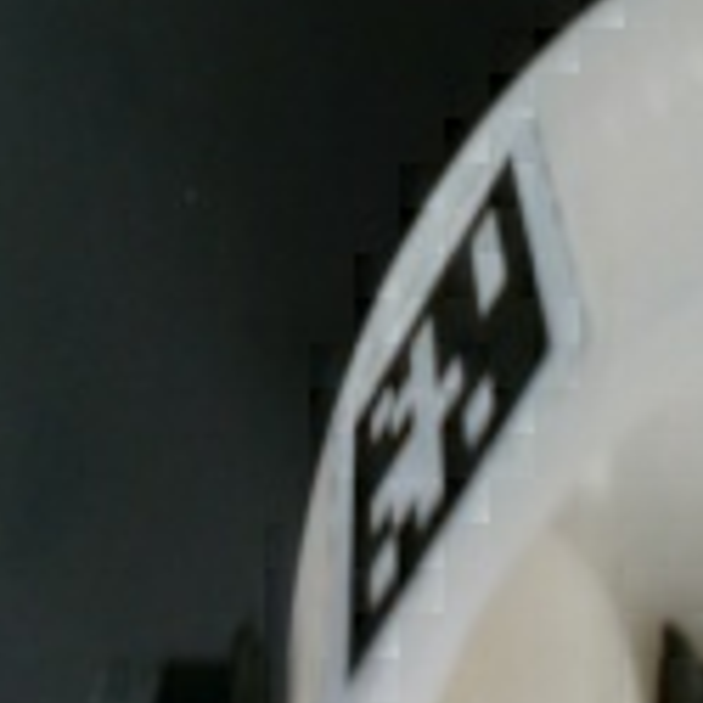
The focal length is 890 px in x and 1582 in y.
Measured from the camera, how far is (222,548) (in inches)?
5.22

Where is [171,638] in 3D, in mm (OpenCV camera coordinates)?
(-26, 24, 135)

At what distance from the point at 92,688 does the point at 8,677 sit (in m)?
0.01

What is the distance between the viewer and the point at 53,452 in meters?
0.13

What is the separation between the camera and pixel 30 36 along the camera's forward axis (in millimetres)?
121

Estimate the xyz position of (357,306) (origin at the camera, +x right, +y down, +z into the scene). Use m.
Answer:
(0.001, -0.004, 0.126)

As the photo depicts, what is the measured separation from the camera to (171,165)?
0.404 ft

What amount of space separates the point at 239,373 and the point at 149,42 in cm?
2.9

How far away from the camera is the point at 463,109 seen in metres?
0.12

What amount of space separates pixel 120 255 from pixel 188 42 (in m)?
0.02

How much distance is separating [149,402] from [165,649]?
22 millimetres

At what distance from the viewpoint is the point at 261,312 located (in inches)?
4.97

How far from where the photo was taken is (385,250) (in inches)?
4.88

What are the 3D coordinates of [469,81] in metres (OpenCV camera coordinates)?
(0.016, -0.021, 0.119)

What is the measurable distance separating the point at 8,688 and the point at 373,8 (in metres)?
0.08

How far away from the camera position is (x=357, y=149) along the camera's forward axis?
122 mm

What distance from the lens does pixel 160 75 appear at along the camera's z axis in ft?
0.40
